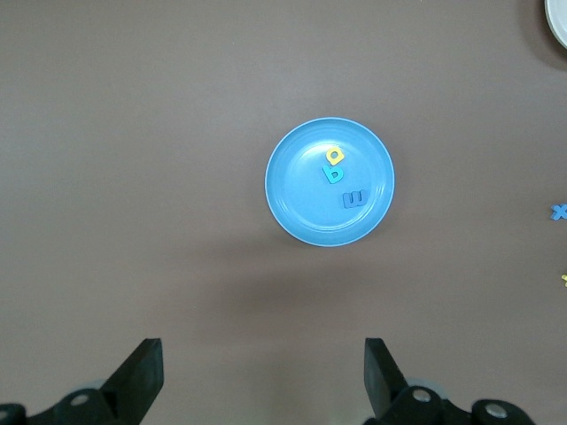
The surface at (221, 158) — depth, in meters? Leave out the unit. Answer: 0.540
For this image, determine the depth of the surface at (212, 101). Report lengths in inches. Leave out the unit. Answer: 20.7
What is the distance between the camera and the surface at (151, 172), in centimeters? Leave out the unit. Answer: 54.3
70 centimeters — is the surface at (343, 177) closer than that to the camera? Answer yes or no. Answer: Yes
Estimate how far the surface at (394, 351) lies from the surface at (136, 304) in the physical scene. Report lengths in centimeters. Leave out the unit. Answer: 44.9
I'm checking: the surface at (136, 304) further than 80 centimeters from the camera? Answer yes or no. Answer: No
